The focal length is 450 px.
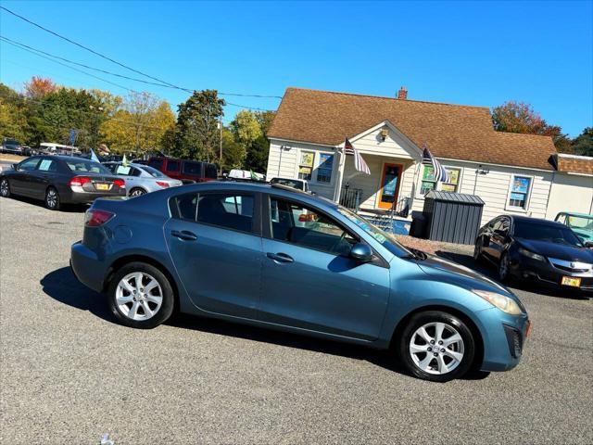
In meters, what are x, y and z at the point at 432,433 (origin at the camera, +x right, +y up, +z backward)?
(0.95, -1.48, -3.18)

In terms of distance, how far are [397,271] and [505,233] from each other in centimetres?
713

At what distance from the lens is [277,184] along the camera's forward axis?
15.7ft

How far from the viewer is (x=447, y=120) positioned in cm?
2367

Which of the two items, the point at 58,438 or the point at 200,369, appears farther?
the point at 200,369

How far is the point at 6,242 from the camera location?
785cm

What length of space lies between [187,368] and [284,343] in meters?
1.08

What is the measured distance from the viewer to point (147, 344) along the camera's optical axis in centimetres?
423

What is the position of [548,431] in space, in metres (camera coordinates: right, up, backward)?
(1.88, -1.56, -3.37)

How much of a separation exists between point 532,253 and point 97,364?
7861mm

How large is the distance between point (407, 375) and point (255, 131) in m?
77.5

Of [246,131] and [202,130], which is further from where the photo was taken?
[246,131]

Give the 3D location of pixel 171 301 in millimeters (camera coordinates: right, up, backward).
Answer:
(-1228, -780, -4453)

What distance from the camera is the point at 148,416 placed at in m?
3.06

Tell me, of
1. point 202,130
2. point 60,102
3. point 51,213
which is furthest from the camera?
point 60,102

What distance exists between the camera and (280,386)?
3637 millimetres

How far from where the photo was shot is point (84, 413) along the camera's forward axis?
3033mm

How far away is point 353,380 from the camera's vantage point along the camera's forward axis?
12.7 feet

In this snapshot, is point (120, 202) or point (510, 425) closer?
point (510, 425)

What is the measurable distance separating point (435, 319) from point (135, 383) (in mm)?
2543

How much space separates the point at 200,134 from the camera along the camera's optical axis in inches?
1948

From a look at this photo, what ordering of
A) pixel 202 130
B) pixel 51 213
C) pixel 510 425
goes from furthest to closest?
pixel 202 130 > pixel 51 213 > pixel 510 425

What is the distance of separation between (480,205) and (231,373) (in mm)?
13635
